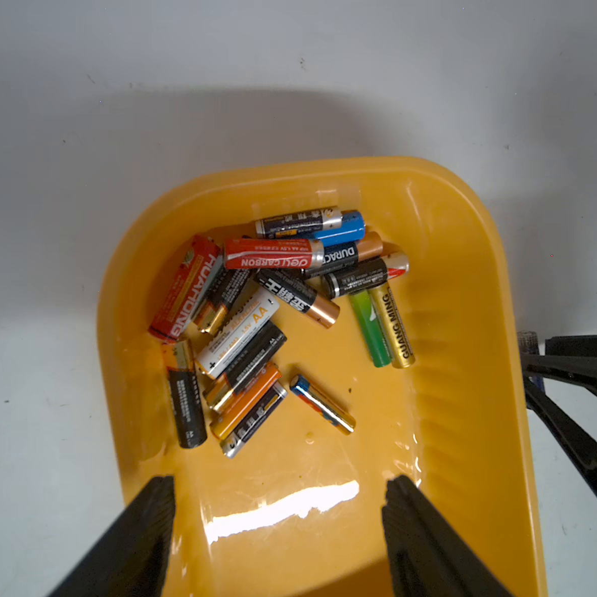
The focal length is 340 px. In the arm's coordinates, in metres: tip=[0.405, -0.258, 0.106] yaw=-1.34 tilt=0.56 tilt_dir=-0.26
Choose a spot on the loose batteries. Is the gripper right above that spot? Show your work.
Loose batteries: at (251, 314)
Going straight down, the gripper lands at: (238, 408)
Offset right in the image ≈ 0.005 m
Offset up in the image ≈ 0.044 m
Image right, in the arm's axes = (cos(yaw), sin(yaw)) = (cos(-1.34), sin(-1.34)) = (0.229, -0.973)
Image up, in the arm's axes = (-sin(yaw), cos(yaw)) = (0.973, 0.229)
Move = offset right × image right + offset up × image up = 0.005 × (0.229, -0.973) + 0.044 × (0.973, 0.229) = (0.044, 0.005) m
New position = tip + move = (0.405, -0.258) + (0.044, 0.005) = (0.449, -0.253) m
Distance to move = √(0.044² + 0.005²) = 0.044 m
Lined up (within 0.02 m)? 0.044 ≥ 0.02, so no
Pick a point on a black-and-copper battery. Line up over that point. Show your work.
Black-and-copper battery: at (348, 254)
Going straight down, the gripper lands at: (238, 408)
Offset right in the image ≈ 0.056 m
Offset up in the image ≈ 0.073 m
Image right, in the arm's axes = (cos(yaw), sin(yaw)) = (cos(-1.34), sin(-1.34)) = (0.229, -0.973)
Image up, in the arm's axes = (-sin(yaw), cos(yaw)) = (0.973, 0.229)
Move = offset right × image right + offset up × image up = 0.056 × (0.229, -0.973) + 0.073 × (0.973, 0.229) = (0.084, -0.038) m
New position = tip + move = (0.405, -0.258) + (0.084, -0.038) = (0.489, -0.296) m
Distance to move = √(0.084² + (-0.038)²) = 0.092 m
Lined up already (within 0.02 m)? 0.092 ≥ 0.02, so no
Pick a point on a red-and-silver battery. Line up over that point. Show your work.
Red-and-silver battery: at (273, 254)
Going straight down, the gripper lands at: (238, 408)
Offset right in the image ≈ 0.012 m
Offset up in the image ≈ 0.070 m
Image right, in the arm's axes = (cos(yaw), sin(yaw)) = (cos(-1.34), sin(-1.34)) = (0.229, -0.973)
Image up, in the arm's axes = (-sin(yaw), cos(yaw)) = (0.973, 0.229)
Move = offset right × image right + offset up × image up = 0.012 × (0.229, -0.973) + 0.070 × (0.973, 0.229) = (0.071, 0.004) m
New position = tip + move = (0.405, -0.258) + (0.071, 0.004) = (0.476, -0.254) m
Distance to move = √(0.071² + 0.004²) = 0.071 m
Lined up already (within 0.02 m)? 0.071 ≥ 0.02, so no
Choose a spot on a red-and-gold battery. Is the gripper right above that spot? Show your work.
Red-and-gold battery: at (186, 285)
Going straight down, the gripper lands at: (238, 408)
Offset right in the image ≈ -0.026 m
Offset up in the image ≈ 0.056 m
Image right, in the arm's axes = (cos(yaw), sin(yaw)) = (cos(-1.34), sin(-1.34)) = (0.229, -0.973)
Image up, in the arm's axes = (-sin(yaw), cos(yaw)) = (0.973, 0.229)
Move = offset right × image right + offset up × image up = -0.026 × (0.229, -0.973) + 0.056 × (0.973, 0.229) = (0.049, 0.038) m
New position = tip + move = (0.405, -0.258) + (0.049, 0.038) = (0.454, -0.220) m
Distance to move = √(0.049² + 0.038²) = 0.062 m
Lined up (within 0.02 m)? 0.062 ≥ 0.02, so no
